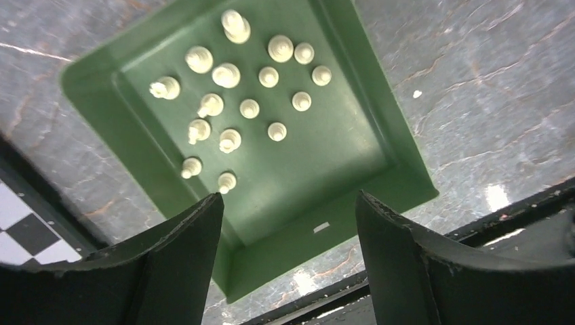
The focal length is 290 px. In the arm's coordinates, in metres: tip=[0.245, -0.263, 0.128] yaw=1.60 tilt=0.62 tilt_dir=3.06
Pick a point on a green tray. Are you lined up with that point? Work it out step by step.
Green tray: pixel (346, 152)
Spot straight below the gripper: (279, 150)
Gap right in the picture ~ 0.060 m
Gap up in the picture ~ -0.003 m
Picture right, in the arm's axes = (cos(yaw), sin(yaw)) = (cos(1.60), sin(1.60)) = (-0.029, 1.000)
Picture up, in the arm's axes = (-sin(yaw), cos(yaw)) = (-1.000, -0.029)
Move = gap right * picture right + gap up * picture up = 0.060 * (-0.029, 1.000) + (-0.003) * (-1.000, -0.029) = (0.001, 0.060) m
Goal = tip + move = (0.245, -0.263) + (0.001, 0.060) = (0.246, -0.203) m
Length of the move = sqrt(0.001**2 + 0.060**2) = 0.060 m
Lined up (within 0.02 m)? 0.060 >= 0.02, so no
